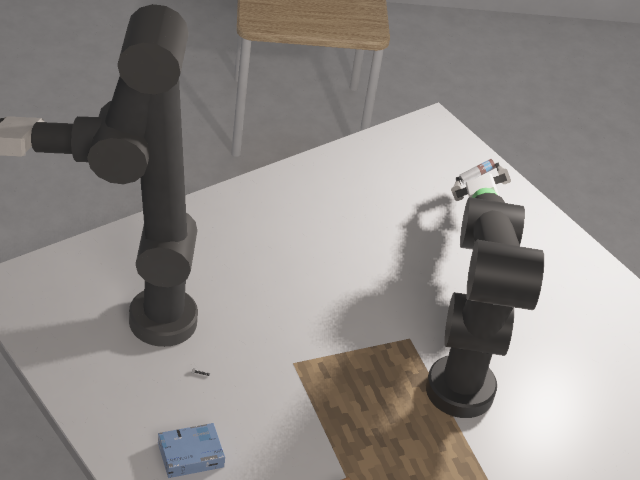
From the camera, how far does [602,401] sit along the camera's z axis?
2.311m

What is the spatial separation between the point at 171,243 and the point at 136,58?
368mm

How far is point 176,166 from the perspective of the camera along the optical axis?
6.747 ft

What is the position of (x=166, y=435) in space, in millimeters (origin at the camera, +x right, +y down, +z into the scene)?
(-242, 308, 2117)

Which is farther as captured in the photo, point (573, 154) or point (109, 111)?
point (573, 154)

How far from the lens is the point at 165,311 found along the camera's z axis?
7.407ft

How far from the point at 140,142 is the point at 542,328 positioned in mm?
848

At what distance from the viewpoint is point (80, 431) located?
7.011ft

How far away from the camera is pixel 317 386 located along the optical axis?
7.418 feet

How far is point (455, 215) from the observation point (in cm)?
262.0

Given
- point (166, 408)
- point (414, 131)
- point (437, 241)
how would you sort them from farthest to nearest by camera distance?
1. point (414, 131)
2. point (437, 241)
3. point (166, 408)

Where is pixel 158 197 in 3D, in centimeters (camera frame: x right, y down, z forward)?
(-25.0, -6.6, 208.4)

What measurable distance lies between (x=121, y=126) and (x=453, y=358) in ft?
2.181

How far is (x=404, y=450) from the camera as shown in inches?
85.95

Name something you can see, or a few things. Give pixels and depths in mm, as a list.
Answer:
- box (191, 450): 2101 mm

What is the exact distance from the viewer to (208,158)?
408.0 cm

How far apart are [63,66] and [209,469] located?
2.490 m

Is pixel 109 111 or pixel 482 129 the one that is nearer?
pixel 109 111
